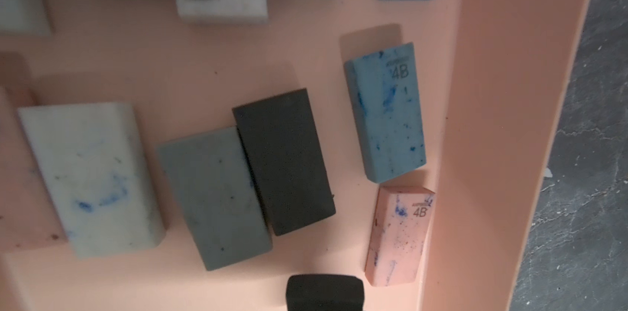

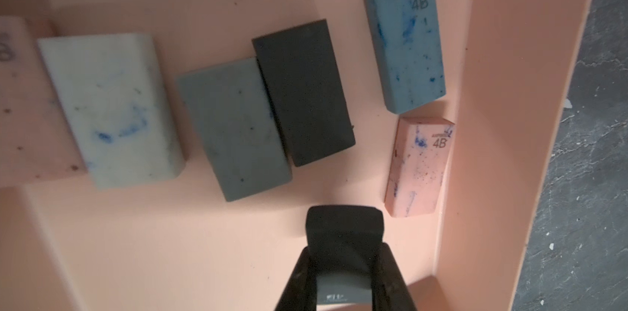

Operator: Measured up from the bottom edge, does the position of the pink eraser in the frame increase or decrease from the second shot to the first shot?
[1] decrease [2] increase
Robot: 1
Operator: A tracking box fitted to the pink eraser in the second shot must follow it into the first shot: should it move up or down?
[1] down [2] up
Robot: 1
